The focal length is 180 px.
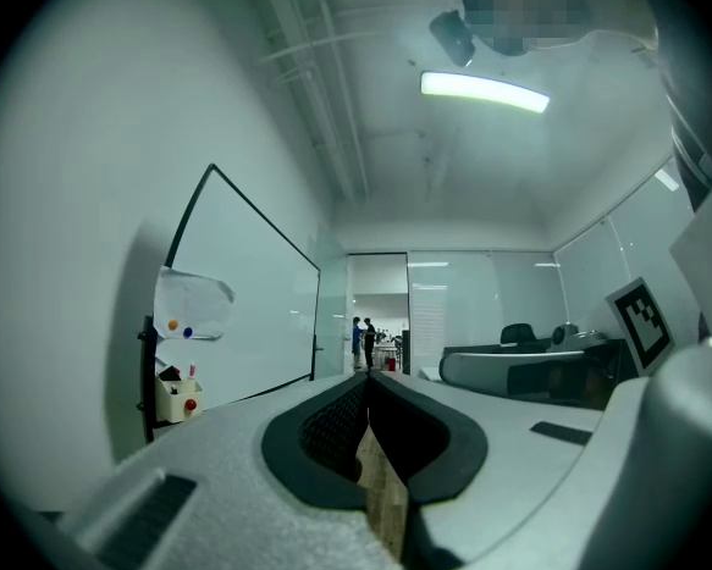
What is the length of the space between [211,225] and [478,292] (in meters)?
2.934

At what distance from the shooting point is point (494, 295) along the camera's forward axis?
90.49 inches

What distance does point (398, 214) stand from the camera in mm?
2913

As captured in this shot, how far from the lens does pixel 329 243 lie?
2.367 metres

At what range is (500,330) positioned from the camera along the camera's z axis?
85.24 inches

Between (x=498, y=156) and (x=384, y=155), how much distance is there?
1850 mm

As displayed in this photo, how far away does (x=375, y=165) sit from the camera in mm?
2644

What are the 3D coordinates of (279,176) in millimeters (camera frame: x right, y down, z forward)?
(-729, -1021, 1512)

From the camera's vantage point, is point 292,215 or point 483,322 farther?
point 483,322

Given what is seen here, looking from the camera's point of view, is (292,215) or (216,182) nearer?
(216,182)

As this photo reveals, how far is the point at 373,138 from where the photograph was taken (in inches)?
85.58

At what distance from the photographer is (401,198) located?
118.02 inches

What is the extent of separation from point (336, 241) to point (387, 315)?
1588 millimetres

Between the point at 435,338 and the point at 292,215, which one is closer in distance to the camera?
the point at 292,215

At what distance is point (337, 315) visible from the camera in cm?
248.0

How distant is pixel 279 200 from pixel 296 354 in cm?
133.9

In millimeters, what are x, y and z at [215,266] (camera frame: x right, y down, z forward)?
(-534, -68, 604)

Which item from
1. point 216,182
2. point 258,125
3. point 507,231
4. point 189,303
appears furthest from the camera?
point 507,231

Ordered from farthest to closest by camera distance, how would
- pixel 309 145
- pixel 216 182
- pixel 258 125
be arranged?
pixel 309 145
pixel 258 125
pixel 216 182

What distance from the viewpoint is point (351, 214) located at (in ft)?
10.100

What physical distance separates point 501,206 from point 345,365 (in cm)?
375.9

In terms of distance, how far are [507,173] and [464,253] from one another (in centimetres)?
173.3

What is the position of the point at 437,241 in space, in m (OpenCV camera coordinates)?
(1.268, -0.683, 2.663)
